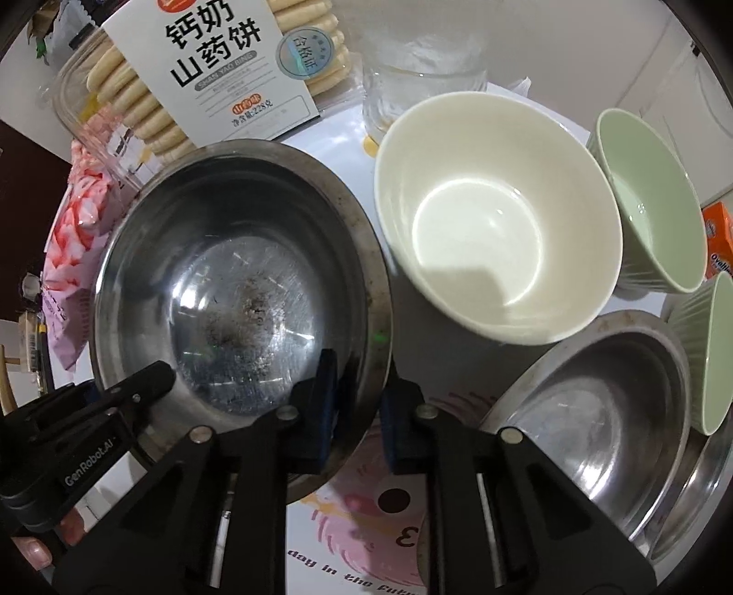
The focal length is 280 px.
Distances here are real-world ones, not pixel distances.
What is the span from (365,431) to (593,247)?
125 mm

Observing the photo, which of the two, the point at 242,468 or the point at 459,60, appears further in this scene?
the point at 459,60

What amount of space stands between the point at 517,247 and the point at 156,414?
0.768 feet

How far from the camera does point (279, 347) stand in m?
0.150

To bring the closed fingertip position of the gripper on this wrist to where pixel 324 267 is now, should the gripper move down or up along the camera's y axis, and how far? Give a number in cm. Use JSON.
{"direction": "up", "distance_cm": 4.7}

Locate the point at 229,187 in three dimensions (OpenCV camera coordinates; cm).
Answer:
(-6.8, -5.4, 13.5)

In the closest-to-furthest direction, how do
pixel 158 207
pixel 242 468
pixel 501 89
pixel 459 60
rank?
pixel 242 468
pixel 459 60
pixel 158 207
pixel 501 89

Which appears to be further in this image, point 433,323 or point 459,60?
point 433,323

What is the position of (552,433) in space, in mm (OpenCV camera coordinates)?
(116, 85, 119)

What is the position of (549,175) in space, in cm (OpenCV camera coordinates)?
(10.1, -5.9, 11.2)

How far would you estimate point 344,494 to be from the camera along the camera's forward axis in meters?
0.131

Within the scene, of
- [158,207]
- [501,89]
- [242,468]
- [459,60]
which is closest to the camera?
[242,468]

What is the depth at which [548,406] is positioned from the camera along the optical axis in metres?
0.123

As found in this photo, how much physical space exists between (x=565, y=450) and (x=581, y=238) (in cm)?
12.7

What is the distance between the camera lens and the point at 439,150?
127 millimetres

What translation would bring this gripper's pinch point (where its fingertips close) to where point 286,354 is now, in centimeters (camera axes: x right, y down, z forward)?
(-3.8, 0.0, 1.9)

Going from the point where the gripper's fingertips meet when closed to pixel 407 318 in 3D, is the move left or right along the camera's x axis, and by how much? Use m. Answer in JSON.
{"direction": "right", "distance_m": 0.026}

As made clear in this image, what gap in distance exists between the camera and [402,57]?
92 millimetres

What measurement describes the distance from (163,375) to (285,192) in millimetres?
129

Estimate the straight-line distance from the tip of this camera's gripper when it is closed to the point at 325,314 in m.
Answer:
0.033

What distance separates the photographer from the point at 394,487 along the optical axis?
0.128 meters

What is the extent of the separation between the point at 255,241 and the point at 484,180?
0.144m

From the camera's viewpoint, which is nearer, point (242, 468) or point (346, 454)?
point (242, 468)

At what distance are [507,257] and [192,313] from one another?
0.194 m

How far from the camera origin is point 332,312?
0.457 ft

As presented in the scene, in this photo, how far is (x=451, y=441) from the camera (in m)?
0.063

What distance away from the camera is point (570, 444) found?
11.5 centimetres
